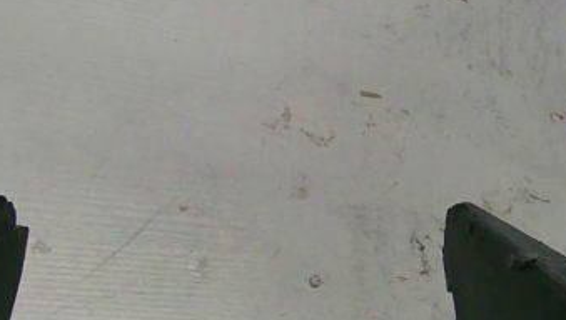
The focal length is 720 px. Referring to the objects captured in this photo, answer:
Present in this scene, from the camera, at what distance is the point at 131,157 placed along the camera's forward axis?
36.8 centimetres

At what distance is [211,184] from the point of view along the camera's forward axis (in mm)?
374

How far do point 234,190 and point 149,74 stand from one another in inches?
3.03

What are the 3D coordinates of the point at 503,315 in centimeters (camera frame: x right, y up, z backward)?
(3.4, -2.4, -11.4)

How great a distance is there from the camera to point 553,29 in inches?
17.68

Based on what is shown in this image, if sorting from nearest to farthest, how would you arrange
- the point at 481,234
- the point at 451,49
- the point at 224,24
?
1. the point at 481,234
2. the point at 224,24
3. the point at 451,49

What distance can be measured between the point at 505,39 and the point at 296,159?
0.155 metres

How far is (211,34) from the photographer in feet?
1.298

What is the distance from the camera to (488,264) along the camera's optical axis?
122mm

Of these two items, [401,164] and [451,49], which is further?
[451,49]

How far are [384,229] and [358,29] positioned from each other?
11.6 centimetres

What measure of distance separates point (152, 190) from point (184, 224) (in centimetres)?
2.3

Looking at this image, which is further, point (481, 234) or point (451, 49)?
point (451, 49)

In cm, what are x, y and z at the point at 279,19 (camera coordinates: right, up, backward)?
(-0.2, 8.0, -40.8)

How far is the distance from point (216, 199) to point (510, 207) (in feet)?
0.543

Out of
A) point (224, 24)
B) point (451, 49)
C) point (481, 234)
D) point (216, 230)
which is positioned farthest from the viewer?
point (451, 49)

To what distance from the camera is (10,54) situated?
14.45 inches

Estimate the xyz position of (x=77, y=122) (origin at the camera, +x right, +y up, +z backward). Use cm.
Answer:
(-10.5, 1.9, -36.6)

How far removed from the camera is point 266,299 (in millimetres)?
365

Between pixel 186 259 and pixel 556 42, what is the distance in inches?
10.34

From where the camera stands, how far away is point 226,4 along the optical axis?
15.84 inches

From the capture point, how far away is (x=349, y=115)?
0.402 m
